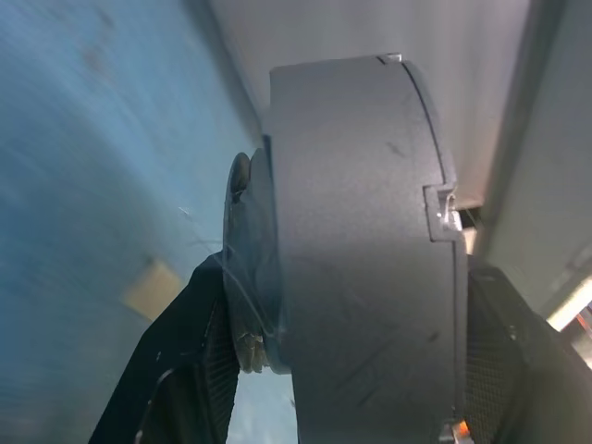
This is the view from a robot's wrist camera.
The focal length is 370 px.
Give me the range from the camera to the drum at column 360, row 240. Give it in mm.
64 mm
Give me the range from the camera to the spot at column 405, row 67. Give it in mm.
74 mm
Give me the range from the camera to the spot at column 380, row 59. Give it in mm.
76 mm
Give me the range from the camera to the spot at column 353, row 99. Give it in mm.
70 mm
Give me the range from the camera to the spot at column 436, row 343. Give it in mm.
63 mm
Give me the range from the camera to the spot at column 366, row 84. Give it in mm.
71 mm
